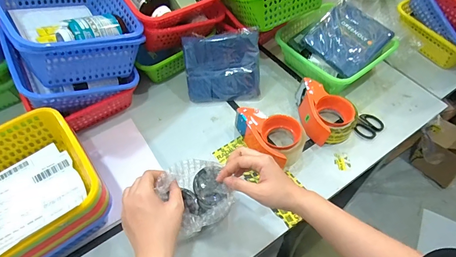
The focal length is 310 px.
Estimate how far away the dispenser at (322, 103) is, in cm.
66.3
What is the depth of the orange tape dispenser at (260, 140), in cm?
62.8
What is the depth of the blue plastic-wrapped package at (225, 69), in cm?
70.0
